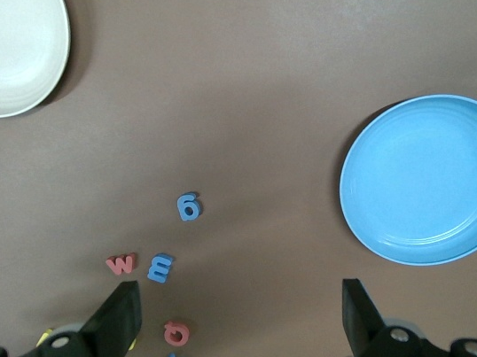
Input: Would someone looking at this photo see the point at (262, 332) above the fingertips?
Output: No.
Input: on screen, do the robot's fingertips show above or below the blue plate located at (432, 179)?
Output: In the photo, the robot's fingertips are below the blue plate located at (432, 179).
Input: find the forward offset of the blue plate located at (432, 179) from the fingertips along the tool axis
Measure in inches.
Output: About 9.0 in, forward only.
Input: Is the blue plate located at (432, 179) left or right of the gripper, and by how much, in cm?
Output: From here, 20.5 cm right.
